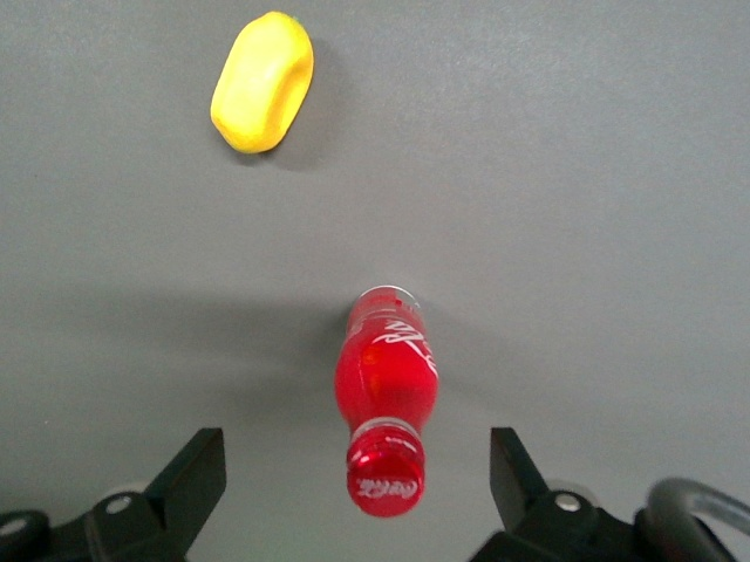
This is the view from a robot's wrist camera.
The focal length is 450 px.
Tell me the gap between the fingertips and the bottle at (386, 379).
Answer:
The bottle at (386, 379) is 0.04 metres away.
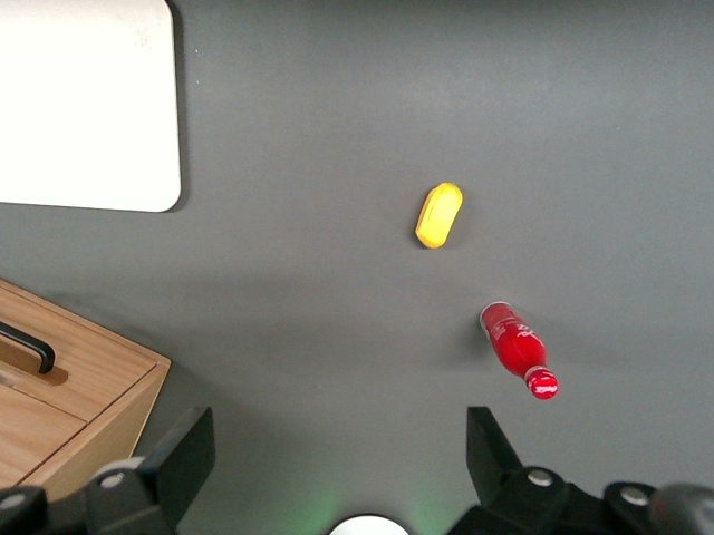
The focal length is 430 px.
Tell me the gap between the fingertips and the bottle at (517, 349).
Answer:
The bottle at (517, 349) is 0.37 metres away.
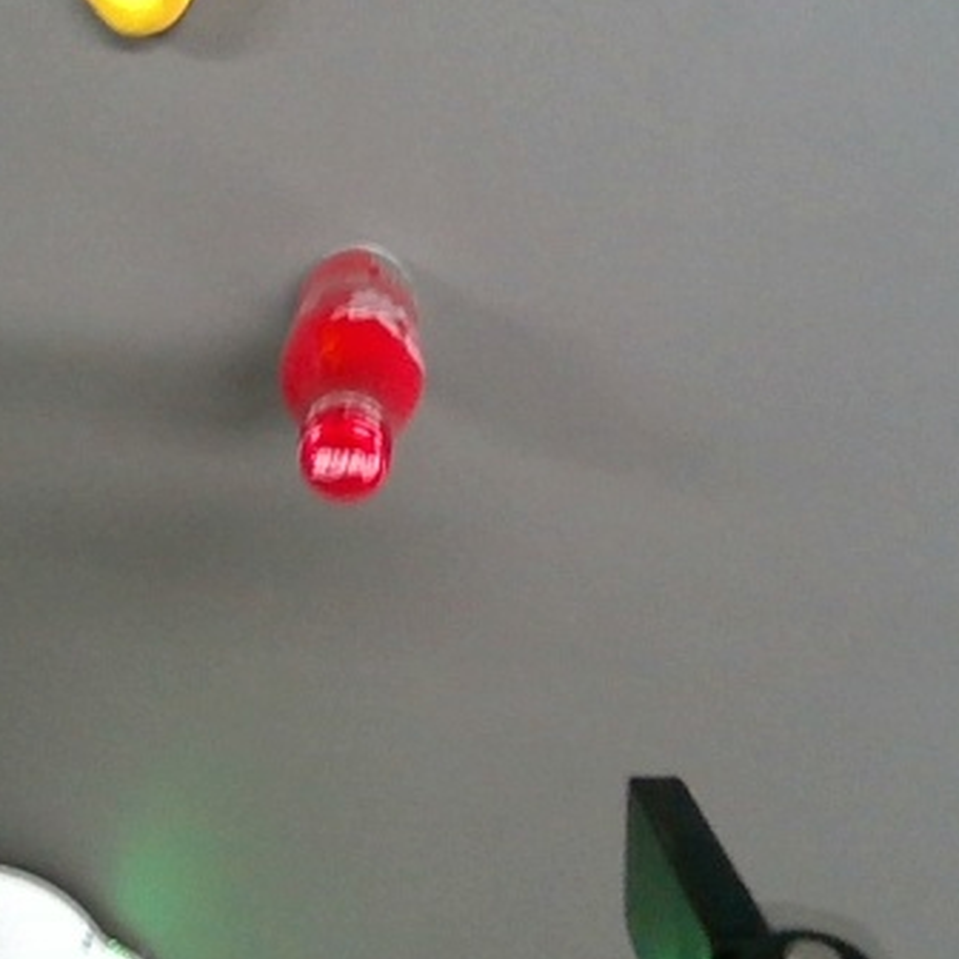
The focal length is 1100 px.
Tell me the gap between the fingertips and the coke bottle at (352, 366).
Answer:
The coke bottle at (352, 366) is 0.22 metres away.
